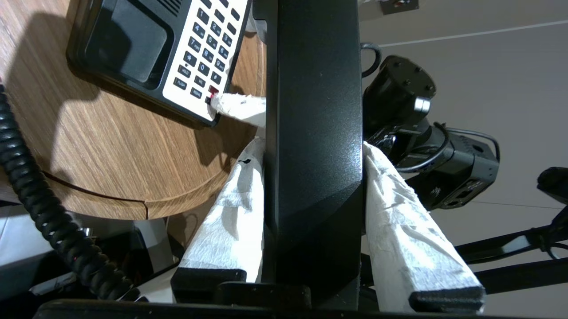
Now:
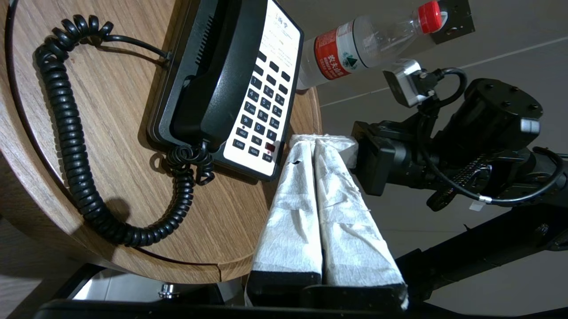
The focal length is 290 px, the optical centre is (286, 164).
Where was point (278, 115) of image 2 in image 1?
[225, 57]
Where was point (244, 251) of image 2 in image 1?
[175, 191]
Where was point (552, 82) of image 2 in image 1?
[469, 74]
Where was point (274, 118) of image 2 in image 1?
[219, 59]
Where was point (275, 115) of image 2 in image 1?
[221, 57]
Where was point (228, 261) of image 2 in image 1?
[156, 199]
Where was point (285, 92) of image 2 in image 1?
[233, 32]
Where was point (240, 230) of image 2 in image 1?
[171, 170]
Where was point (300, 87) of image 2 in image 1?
[249, 28]
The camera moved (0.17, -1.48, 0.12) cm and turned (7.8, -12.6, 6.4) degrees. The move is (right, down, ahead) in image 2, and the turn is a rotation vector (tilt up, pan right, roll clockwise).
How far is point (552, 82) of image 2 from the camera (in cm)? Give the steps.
In image 1: (469, 74)
Lens distortion: small
With the camera's turn undone = (469, 74) rotated by (-7.8, 12.6, -6.4) degrees = (552, 78)
Parallax in y = 78 - 82 = -4 px, too small to triangulate
Estimated depth ≈ 77.4 cm
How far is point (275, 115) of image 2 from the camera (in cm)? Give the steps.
In image 1: (221, 57)
Lens distortion: small
With the camera's turn undone = (221, 57) rotated by (-7.8, 12.6, -6.4) degrees = (278, 106)
Parallax in y = 106 - 115 = -9 px, too small to triangulate
Estimated depth ≈ 34.7 cm
